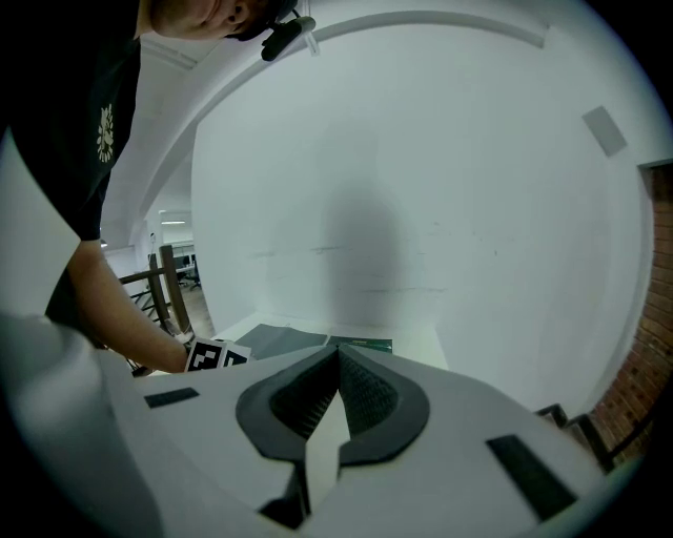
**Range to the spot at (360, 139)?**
Maybe 0.438m.

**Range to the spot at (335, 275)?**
Maybe 0.560m.

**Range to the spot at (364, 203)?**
Maybe 0.479m.

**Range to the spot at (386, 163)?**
Maybe 0.430m.

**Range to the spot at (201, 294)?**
Maybe 3.780m.

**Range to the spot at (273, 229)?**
Maybe 0.617m.

